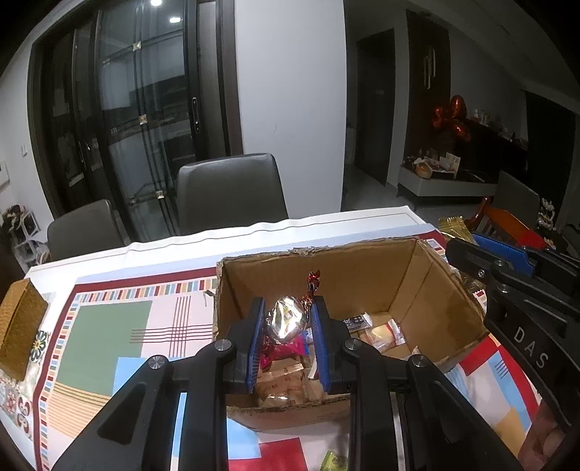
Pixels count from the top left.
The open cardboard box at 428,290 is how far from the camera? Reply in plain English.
In camera coordinates, the open cardboard box at 428,290 has a depth of 225 mm.
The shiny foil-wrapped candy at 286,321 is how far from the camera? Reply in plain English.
In camera coordinates, the shiny foil-wrapped candy at 286,321 has a depth of 106 mm.
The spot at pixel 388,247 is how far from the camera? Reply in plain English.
In camera coordinates, the spot at pixel 388,247 has a depth of 236 mm.
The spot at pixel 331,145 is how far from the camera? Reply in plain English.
In camera coordinates, the spot at pixel 331,145 has a depth of 1188 mm.
